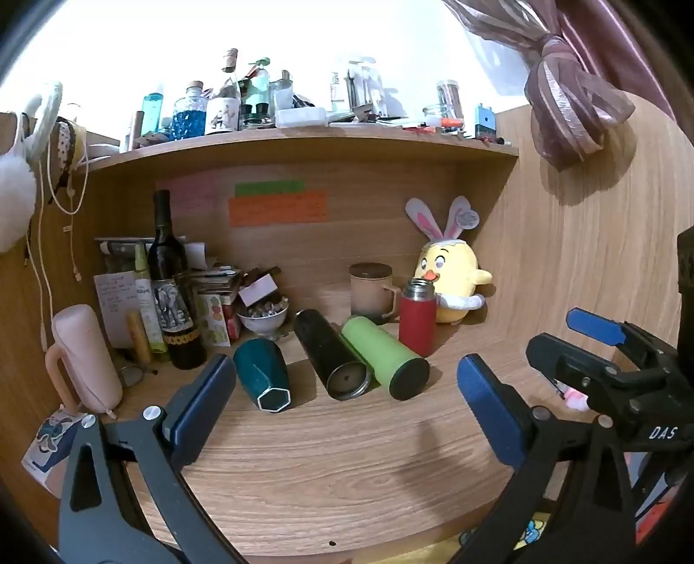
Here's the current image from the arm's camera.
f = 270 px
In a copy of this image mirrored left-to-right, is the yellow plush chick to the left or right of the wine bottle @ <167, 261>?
Left
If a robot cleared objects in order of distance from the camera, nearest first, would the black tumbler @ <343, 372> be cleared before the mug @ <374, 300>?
Yes
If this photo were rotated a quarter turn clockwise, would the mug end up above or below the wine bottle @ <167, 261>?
Below
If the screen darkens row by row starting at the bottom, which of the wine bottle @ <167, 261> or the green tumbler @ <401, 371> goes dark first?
The green tumbler
